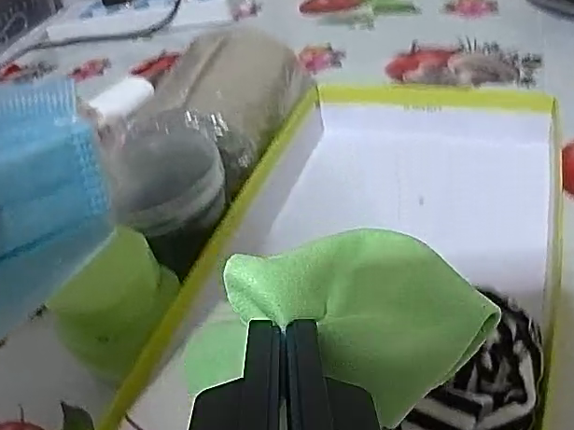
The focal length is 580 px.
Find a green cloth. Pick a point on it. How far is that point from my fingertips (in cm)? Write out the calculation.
Where the fingertips would meet: at (278, 351), depth ≈ 12.9 cm
Green cloth: at (399, 318), depth ≈ 12.8 cm
Ahead = object depth − fingertip depth = 12.8 − 12.9 = -0.1 cm
Right of the fingertips ≈ 2.8 cm
Down from the fingertips ≈ -0.8 cm
Distance = √(ahead² + right² + down²) = √((-0.1)² + 2.8² + (-0.8)²) = 2.9 cm
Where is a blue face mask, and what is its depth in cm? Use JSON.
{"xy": [15, 145], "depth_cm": 14.2}
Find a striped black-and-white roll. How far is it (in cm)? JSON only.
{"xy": [471, 420], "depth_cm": 16.6}
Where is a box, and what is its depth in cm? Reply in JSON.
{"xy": [445, 167], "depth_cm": 31.4}
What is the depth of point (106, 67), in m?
0.551
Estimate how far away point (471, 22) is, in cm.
46.2
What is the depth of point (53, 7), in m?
0.799
